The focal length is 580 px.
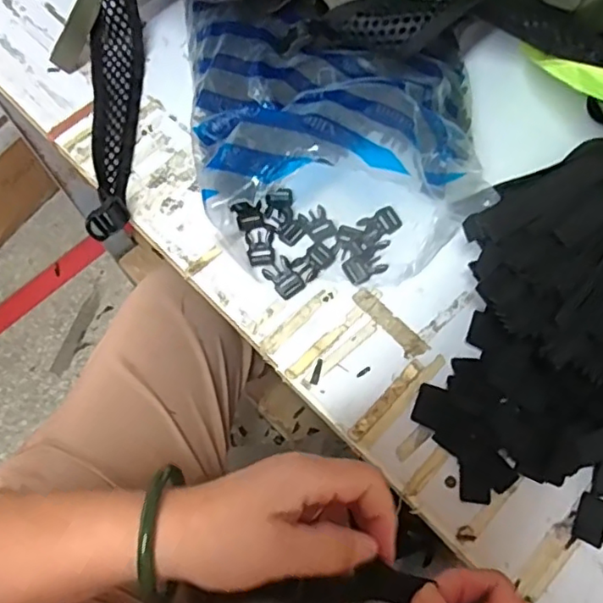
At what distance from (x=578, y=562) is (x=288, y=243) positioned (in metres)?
0.302

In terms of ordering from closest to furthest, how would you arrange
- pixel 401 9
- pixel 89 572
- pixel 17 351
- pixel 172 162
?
1. pixel 89 572
2. pixel 401 9
3. pixel 172 162
4. pixel 17 351

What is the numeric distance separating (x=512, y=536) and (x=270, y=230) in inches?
11.13

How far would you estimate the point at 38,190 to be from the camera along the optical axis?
1.265 meters

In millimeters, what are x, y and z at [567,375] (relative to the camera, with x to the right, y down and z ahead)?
(180, 50, 392)

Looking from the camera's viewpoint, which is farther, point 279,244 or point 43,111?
point 43,111

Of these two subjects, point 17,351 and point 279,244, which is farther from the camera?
point 17,351

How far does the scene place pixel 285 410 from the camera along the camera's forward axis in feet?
3.182

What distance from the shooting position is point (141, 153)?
50.5 cm

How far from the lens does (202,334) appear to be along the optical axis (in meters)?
0.551

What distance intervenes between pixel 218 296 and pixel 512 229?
0.220 m

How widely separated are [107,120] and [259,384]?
570 millimetres

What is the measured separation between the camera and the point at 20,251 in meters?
1.284

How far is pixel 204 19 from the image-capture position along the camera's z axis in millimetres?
505

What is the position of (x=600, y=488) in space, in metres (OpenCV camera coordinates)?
(0.201, 0.125, 0.390)

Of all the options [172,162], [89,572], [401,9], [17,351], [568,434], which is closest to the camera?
[89,572]

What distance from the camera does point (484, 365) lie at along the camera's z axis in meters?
0.418

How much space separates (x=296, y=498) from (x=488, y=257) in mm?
210

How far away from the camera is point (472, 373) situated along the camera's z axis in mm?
419

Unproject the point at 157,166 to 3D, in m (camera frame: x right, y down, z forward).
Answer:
(-0.123, -0.116, 0.499)

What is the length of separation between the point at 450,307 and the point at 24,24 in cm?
48.0

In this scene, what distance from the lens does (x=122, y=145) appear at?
1.636 feet

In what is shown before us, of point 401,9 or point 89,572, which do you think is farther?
point 401,9
